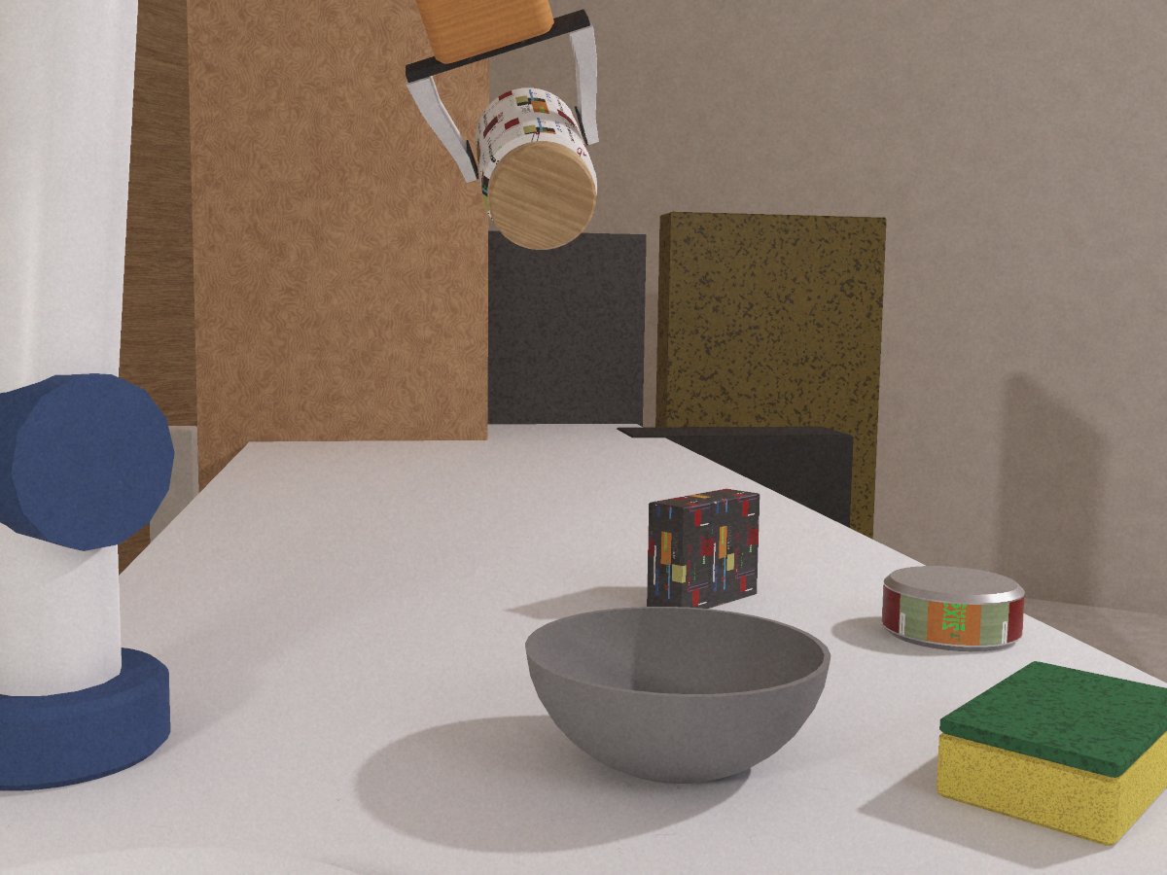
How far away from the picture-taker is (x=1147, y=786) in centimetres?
47.2

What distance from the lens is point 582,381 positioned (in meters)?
1.98

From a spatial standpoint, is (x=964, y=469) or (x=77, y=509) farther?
(x=964, y=469)

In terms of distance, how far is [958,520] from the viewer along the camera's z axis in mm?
3852

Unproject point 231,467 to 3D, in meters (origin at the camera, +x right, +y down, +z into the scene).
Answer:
(-0.432, 0.036, 1.421)

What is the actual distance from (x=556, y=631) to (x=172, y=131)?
3672 mm

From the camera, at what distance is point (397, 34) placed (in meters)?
1.65

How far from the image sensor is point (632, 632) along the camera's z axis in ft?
1.91

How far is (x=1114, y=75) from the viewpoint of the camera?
11.500 ft

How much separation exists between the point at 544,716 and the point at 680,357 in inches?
97.21

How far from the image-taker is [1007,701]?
0.51 m

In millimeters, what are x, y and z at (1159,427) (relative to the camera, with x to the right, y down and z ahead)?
(1762, -31, 3537)

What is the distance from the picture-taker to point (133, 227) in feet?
12.09

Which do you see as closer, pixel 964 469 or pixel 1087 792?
pixel 1087 792

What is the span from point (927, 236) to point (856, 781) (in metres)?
3.56

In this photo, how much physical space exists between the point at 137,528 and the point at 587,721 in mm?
214

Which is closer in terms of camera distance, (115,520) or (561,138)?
(115,520)

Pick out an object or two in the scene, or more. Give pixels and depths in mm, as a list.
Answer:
- bowl (677, 666): 580 mm
- sponge (1058, 751): 453 mm
